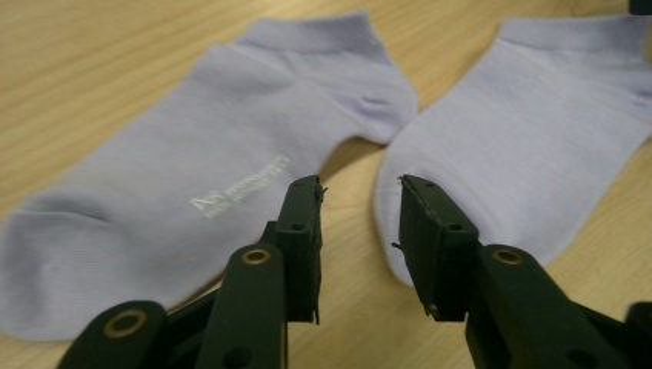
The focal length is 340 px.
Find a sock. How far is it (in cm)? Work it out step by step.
Pixel: (523, 142)
Edge pixels: (457, 85), (590, 213)
Apparent span = √((590 - 457)² + (213 - 85)²) = 185 px
Actual span ≈ 8.4 cm
Distance from the camera = focal length × actual span / apparent span = 340 × 8.4 / 185 = 15.4 cm
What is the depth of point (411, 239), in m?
0.092
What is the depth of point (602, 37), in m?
0.186
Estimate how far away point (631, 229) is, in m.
0.145
